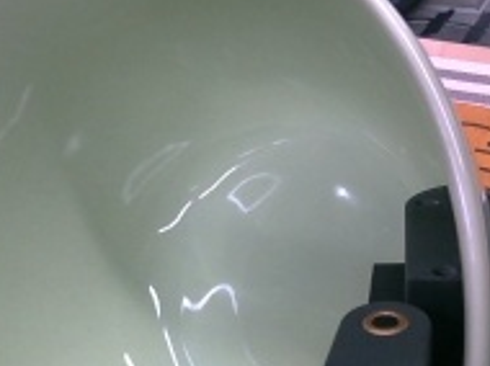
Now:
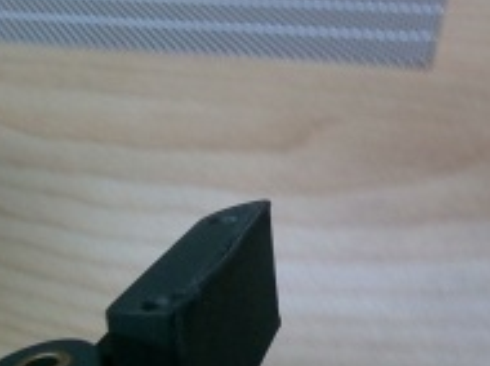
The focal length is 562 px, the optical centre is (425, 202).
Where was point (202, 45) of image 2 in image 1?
out of view
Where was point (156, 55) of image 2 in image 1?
out of view
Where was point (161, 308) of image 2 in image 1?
on the gripper
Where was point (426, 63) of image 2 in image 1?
out of view
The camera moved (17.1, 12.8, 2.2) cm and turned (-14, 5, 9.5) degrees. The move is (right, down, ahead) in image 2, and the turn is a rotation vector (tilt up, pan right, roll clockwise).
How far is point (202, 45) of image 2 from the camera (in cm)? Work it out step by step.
Match in image 1: out of view, so can't triangulate
Estimated depth ~ 19.3 cm
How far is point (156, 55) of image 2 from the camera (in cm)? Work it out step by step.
Match in image 1: out of view, so can't triangulate
Estimated depth ~ 19.3 cm
